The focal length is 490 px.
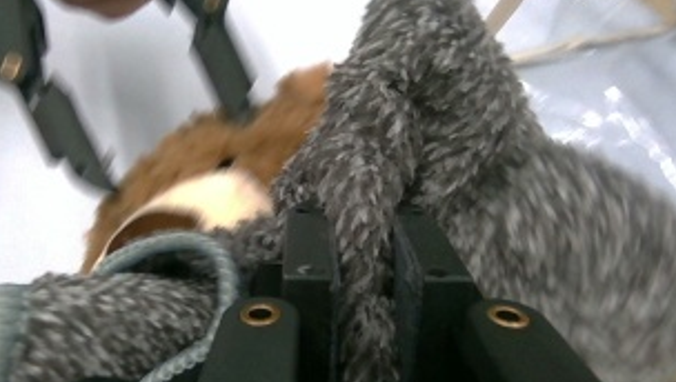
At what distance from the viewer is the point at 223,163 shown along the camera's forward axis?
162mm

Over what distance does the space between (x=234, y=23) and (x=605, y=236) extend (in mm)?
310

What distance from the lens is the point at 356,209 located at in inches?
3.19

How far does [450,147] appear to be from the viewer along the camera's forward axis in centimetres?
9.0

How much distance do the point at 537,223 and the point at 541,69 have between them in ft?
0.96

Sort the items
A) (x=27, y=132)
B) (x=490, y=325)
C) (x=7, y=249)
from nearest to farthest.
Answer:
(x=490, y=325) → (x=7, y=249) → (x=27, y=132)

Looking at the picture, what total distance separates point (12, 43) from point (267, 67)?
0.19m

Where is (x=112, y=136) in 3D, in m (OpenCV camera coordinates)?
(-0.131, -0.032, 0.272)

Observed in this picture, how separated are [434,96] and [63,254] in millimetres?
212

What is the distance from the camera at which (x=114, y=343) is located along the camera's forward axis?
71 mm

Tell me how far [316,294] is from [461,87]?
0.154 ft

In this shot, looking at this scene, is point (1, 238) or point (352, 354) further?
point (1, 238)

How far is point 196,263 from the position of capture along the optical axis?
0.09 meters

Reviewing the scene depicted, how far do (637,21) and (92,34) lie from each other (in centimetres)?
40.7

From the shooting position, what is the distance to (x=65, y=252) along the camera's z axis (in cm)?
22.9

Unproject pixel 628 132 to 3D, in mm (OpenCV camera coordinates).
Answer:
(184, -37, 319)

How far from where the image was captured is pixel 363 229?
0.266 feet

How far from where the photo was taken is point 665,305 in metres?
0.09

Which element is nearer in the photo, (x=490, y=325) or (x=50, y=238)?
(x=490, y=325)

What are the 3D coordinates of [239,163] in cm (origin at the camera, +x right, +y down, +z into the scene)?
(-3.4, -0.9, 16.2)

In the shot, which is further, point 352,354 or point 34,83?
point 34,83

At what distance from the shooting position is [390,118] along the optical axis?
85 millimetres

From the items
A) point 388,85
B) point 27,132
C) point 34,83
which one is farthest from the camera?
point 27,132
